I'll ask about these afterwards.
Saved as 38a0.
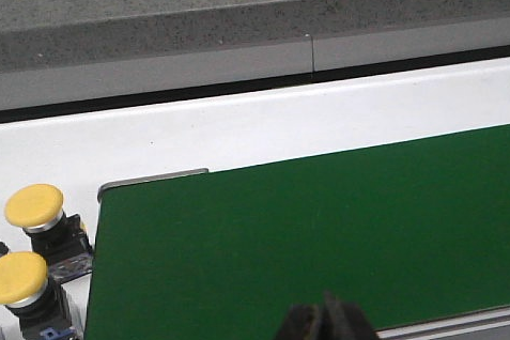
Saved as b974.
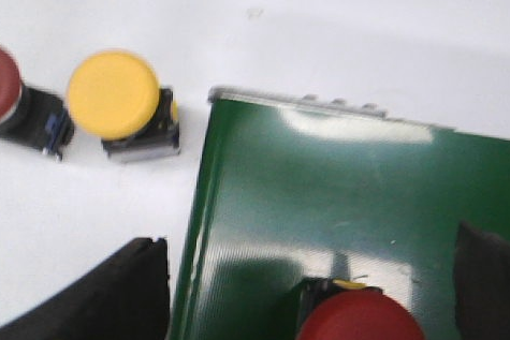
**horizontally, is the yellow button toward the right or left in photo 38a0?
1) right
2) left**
2) left

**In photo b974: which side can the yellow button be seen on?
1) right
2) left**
2) left

